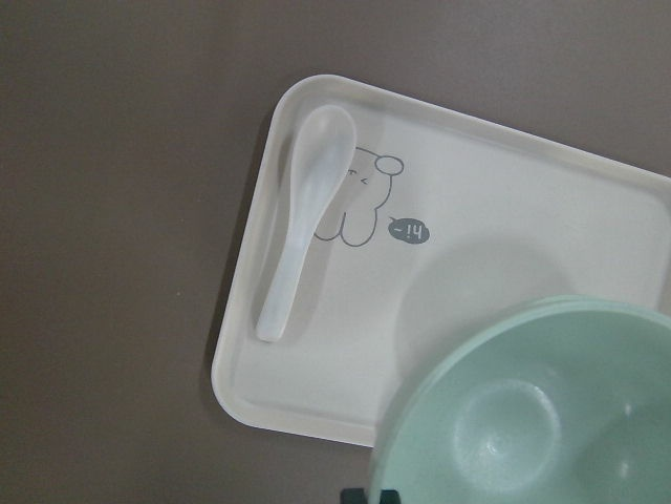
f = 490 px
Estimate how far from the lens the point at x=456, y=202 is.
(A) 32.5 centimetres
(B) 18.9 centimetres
(A)
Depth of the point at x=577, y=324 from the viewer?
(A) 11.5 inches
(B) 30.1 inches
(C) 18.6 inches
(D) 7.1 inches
(D)
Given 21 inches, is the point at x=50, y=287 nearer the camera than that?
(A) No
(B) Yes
(B)
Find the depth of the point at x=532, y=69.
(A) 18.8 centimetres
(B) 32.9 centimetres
(B)
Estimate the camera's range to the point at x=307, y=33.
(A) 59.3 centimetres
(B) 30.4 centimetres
(B)
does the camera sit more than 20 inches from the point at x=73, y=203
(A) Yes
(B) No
(B)
